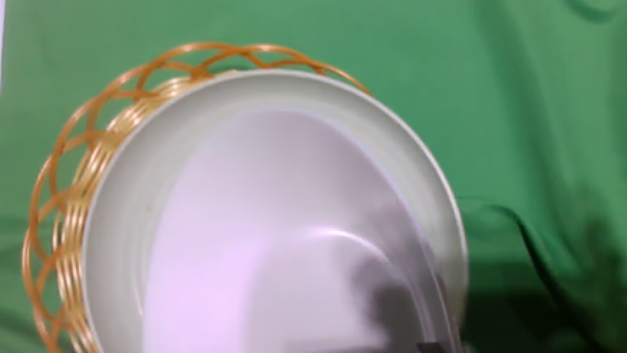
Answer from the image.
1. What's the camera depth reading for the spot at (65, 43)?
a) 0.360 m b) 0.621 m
a
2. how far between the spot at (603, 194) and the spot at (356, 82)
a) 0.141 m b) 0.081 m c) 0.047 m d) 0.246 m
a
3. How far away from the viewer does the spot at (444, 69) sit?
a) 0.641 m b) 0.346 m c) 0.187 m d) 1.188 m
b
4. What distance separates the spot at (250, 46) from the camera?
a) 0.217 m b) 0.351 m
b
